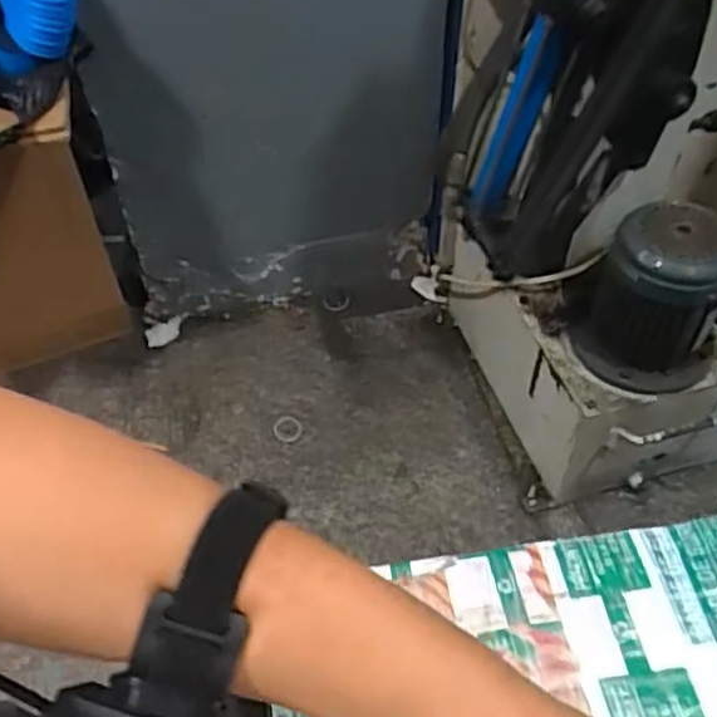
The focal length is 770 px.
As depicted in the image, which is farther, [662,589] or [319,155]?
[319,155]

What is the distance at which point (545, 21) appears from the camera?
0.944 metres

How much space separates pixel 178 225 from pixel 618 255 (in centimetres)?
81.4

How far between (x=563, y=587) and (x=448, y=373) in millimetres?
1011

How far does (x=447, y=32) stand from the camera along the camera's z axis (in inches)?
50.07

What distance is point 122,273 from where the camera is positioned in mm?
1731

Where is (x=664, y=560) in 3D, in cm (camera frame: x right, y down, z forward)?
(19.9, 13.1, 49.9)

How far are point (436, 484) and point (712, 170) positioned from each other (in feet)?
2.766

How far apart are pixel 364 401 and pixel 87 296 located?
61.3cm

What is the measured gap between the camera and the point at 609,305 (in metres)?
1.181

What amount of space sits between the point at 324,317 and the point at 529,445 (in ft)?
1.723

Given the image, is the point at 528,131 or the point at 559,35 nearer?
the point at 559,35

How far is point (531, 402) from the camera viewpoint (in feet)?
4.207

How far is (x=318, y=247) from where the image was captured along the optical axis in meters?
1.550

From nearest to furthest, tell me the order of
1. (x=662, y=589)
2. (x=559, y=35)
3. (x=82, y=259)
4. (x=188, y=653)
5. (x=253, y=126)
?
(x=188, y=653) → (x=662, y=589) → (x=559, y=35) → (x=253, y=126) → (x=82, y=259)

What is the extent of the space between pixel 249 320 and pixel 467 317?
466mm

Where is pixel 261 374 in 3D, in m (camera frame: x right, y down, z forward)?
(-0.190, 0.032, 1.506)

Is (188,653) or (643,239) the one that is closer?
(188,653)

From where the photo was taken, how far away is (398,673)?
0.869 feet

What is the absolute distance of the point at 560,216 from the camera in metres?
1.212

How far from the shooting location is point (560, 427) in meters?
1.215

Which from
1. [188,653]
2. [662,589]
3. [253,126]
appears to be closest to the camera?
[188,653]

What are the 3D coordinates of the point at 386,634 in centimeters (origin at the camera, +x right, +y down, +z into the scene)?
(1.0, 9.7, 27.0)
